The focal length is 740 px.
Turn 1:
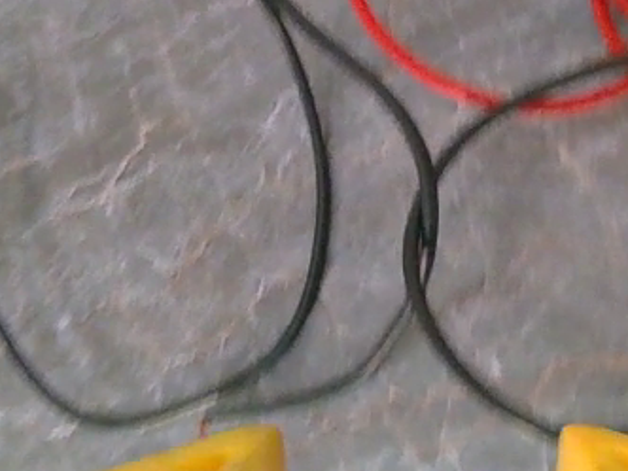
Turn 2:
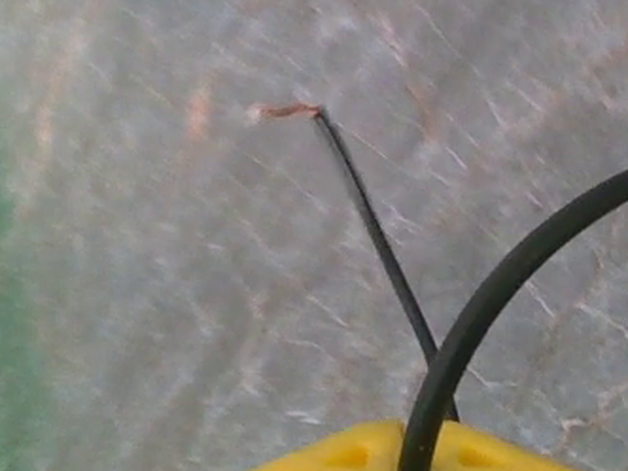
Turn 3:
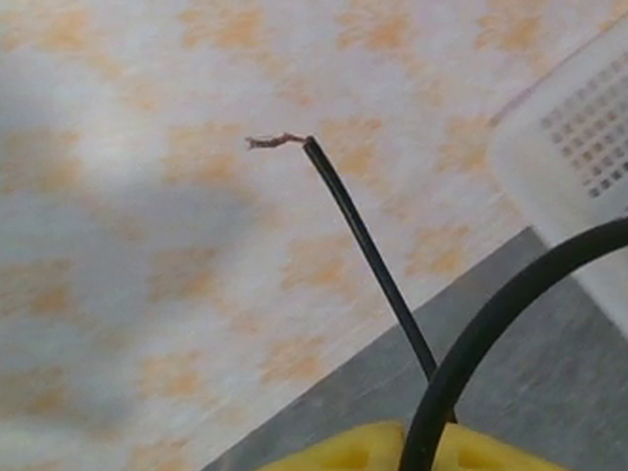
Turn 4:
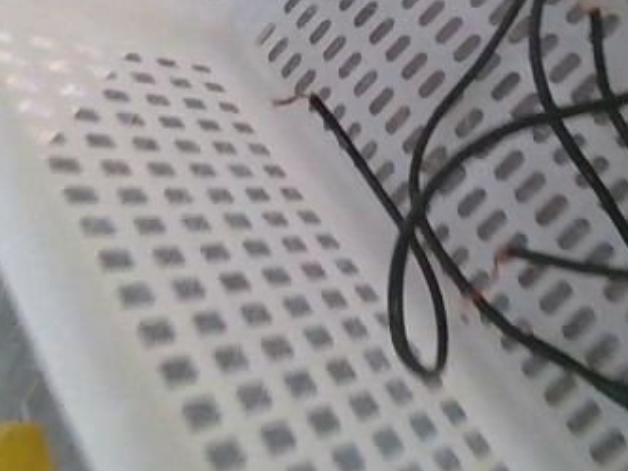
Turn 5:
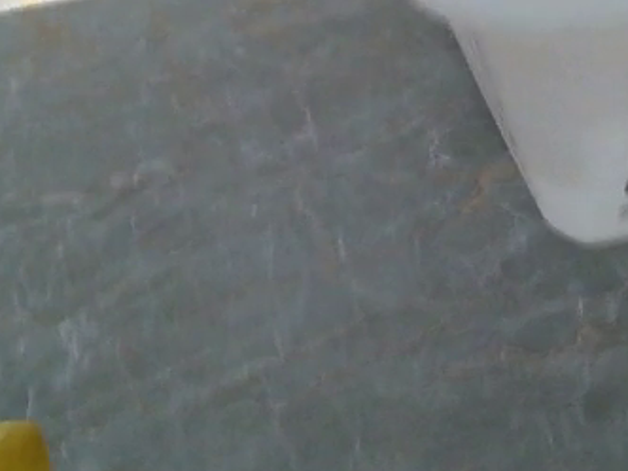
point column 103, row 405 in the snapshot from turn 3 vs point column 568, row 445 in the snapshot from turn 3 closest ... point column 568, row 445 in the snapshot from turn 3
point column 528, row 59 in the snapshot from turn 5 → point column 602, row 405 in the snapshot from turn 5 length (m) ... 0.094
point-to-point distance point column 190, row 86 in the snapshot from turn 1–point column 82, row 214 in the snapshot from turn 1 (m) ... 0.052
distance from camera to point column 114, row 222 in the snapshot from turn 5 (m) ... 0.297
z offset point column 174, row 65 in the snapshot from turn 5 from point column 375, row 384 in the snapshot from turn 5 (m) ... 0.176
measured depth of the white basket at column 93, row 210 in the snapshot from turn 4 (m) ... 0.182
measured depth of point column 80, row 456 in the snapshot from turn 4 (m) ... 0.301
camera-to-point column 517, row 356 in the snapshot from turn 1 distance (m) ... 0.160
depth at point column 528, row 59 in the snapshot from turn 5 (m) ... 0.159
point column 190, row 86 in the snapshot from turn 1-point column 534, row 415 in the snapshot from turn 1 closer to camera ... point column 534, row 415 in the snapshot from turn 1
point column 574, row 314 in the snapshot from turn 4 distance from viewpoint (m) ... 0.197
